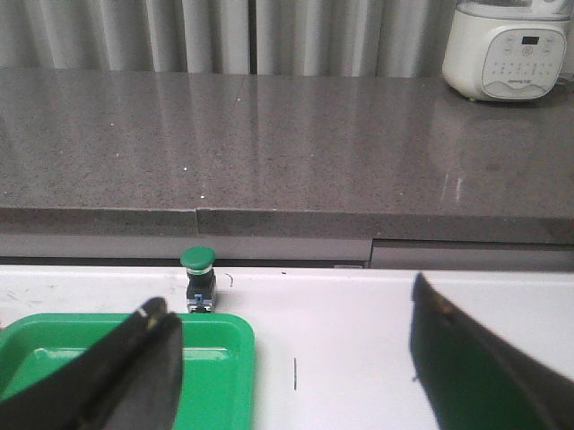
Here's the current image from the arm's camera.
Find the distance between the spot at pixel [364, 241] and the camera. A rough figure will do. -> I'd estimate 58 cm.
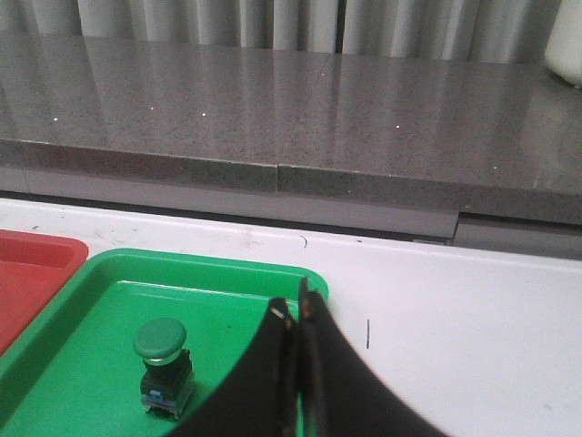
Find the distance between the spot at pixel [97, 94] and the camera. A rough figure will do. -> I'd estimate 76 cm.
